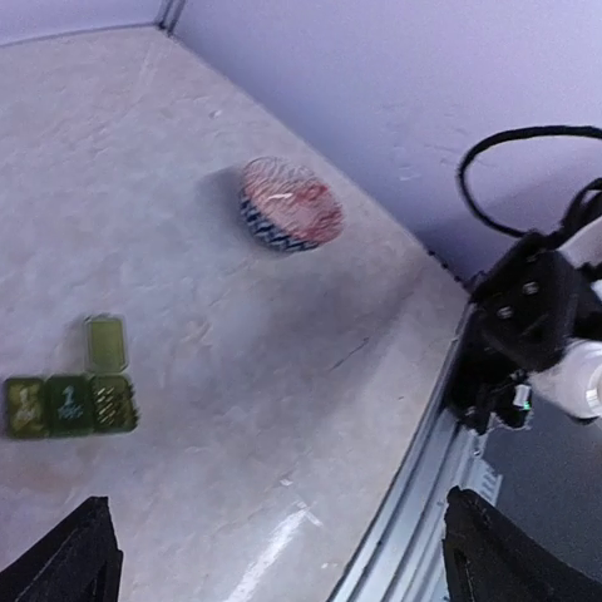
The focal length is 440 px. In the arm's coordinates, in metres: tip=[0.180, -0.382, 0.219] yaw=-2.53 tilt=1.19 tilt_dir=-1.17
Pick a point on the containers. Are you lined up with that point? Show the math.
Containers: pixel (70, 405)
Going straight down, the gripper lands at: (130, 568)
Gap right in the image ≈ -0.055 m
Gap up in the image ≈ 0.094 m
Image right, in the arm's axes = (cos(yaw), sin(yaw)) = (cos(-2.53), sin(-2.53)) = (-0.819, -0.574)
Image up, in the arm's axes = (-sin(yaw), cos(yaw)) = (0.574, -0.819)
Move = gap right × image right + gap up × image up = -0.055 × (-0.819, -0.574) + 0.094 × (0.574, -0.819) = (0.099, -0.045) m
Goal = tip + move = (0.180, -0.382) + (0.099, -0.045) = (0.279, -0.427) m
Distance to move = √(0.099² + (-0.045)²) = 0.109 m
Lined up (within 0.02 m)? 0.109 ≥ 0.02, so no
